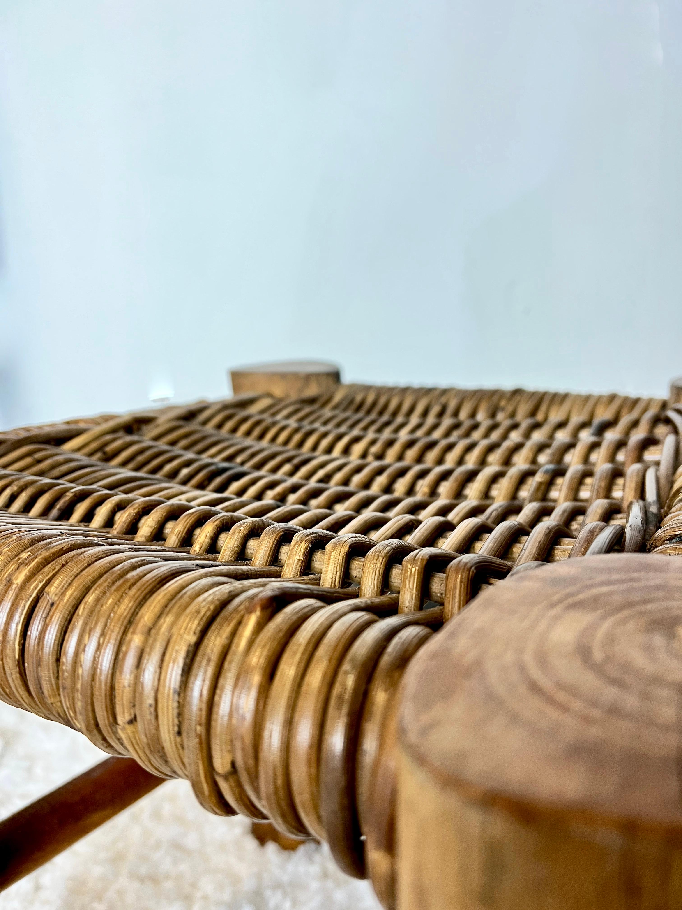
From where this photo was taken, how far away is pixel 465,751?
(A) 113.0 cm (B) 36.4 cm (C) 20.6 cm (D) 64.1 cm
(C) 20.6 cm

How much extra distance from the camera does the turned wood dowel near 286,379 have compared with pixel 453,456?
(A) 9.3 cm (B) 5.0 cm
(A) 9.3 cm

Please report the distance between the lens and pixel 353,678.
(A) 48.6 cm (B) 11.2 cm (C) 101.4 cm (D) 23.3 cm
(D) 23.3 cm

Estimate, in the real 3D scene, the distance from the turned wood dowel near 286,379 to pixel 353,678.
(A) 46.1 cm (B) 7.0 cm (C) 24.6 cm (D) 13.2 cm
(C) 24.6 cm

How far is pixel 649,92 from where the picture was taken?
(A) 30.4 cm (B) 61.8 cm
(B) 61.8 cm

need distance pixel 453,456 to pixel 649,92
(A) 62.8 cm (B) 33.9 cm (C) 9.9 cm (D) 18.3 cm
(B) 33.9 cm

